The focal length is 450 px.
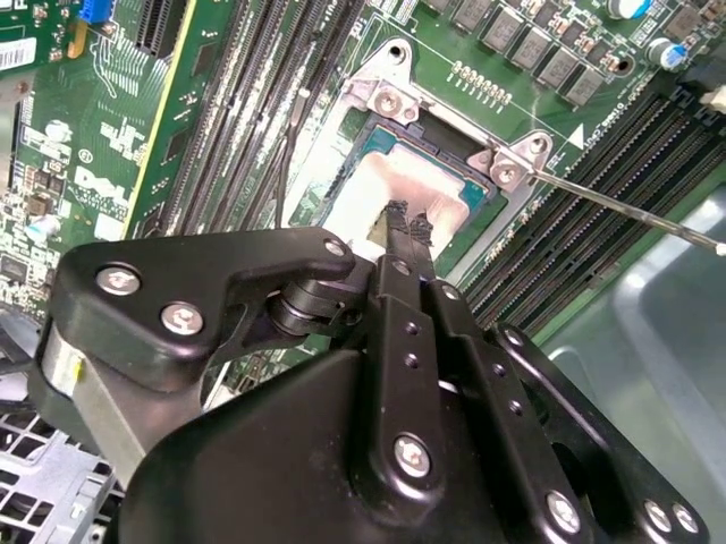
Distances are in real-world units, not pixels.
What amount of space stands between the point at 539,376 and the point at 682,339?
74 mm

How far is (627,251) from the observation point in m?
0.169

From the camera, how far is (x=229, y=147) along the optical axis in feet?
0.517

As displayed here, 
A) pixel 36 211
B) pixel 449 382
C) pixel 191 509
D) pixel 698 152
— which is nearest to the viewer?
pixel 191 509

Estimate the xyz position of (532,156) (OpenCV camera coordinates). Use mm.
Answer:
(58, -38, 152)

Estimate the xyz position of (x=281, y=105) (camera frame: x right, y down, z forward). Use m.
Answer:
(-0.026, -0.054, 0.149)

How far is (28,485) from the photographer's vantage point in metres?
0.223

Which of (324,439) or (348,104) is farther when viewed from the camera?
(348,104)

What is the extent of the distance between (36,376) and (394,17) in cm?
12.8

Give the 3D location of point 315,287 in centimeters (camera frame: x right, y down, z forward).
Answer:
(-1.1, 0.4, 10.7)

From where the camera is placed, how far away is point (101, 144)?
0.164 meters

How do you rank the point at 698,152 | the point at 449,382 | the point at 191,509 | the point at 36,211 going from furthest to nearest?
the point at 36,211 → the point at 698,152 → the point at 449,382 → the point at 191,509

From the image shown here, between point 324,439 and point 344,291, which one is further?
point 344,291

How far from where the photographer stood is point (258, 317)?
0.108 m

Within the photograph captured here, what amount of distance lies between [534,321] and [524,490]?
0.134 metres

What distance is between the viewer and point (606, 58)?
0.135 meters

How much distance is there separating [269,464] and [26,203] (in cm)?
18.1

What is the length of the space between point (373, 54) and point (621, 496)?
0.428ft

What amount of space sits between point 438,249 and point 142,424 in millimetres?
124

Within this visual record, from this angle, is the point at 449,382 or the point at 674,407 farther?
the point at 674,407

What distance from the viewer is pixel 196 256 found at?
0.085 meters

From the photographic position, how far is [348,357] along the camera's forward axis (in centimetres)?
8.5

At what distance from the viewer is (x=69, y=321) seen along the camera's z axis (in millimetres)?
67
